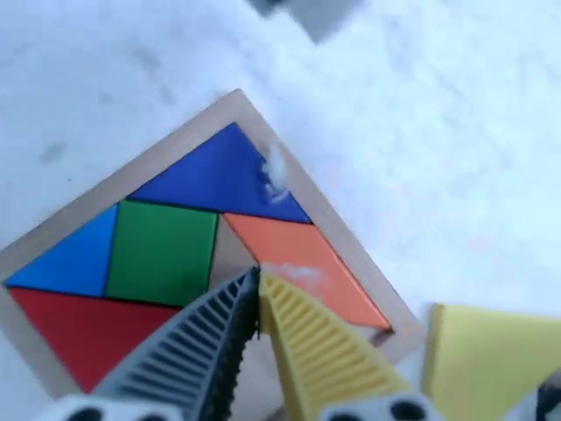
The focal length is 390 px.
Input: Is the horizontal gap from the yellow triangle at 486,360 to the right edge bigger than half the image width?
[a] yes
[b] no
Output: [b]
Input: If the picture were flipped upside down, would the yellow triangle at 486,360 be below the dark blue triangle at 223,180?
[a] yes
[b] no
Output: [b]
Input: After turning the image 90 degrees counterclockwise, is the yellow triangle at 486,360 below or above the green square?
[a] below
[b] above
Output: [b]
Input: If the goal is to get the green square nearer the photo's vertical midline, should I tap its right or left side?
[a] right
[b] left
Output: [b]
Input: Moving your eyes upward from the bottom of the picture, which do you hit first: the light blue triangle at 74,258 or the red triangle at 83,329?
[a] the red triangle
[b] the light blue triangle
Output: [a]
